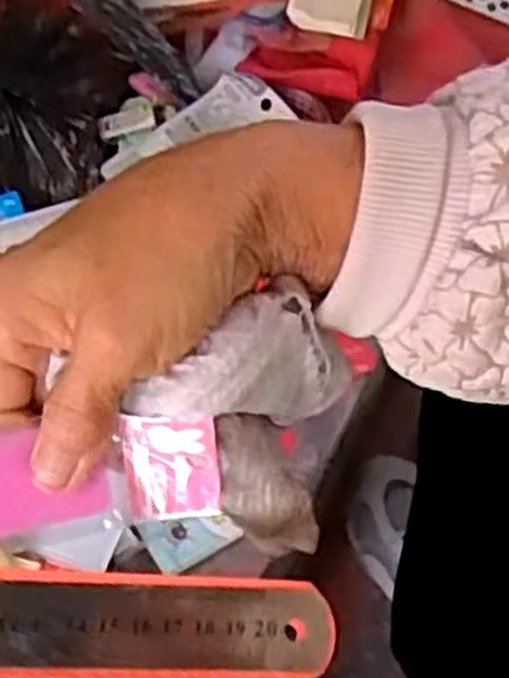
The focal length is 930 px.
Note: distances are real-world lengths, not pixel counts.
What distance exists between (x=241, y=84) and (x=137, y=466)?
48.2 centimetres

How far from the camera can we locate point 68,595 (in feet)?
0.909

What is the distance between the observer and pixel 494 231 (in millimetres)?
270

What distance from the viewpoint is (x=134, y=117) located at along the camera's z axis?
2.369 ft

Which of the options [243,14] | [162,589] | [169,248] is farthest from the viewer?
[243,14]

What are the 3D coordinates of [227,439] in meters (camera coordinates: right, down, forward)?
(-0.009, 0.032, 0.296)

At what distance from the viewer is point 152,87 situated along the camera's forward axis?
735 mm

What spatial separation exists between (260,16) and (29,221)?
0.262 m

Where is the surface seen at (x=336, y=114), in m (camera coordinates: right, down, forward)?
(0.063, -0.173, 0.759)

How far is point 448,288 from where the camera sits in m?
0.278

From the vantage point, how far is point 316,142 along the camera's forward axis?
0.281 meters

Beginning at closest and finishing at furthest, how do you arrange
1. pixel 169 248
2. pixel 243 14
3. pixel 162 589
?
pixel 169 248 → pixel 162 589 → pixel 243 14

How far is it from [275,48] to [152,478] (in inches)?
21.59

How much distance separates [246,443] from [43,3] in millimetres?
510

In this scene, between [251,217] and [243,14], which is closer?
[251,217]

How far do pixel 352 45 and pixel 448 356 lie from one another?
0.529 m

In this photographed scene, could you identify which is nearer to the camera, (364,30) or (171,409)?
(171,409)

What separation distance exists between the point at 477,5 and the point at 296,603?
0.665 meters

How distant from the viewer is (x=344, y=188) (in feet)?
0.916

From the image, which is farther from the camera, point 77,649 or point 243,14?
point 243,14

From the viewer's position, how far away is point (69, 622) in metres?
0.274

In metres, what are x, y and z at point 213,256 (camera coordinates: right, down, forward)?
(-0.012, -0.023, 0.263)

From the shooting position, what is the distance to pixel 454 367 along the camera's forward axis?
0.956 feet
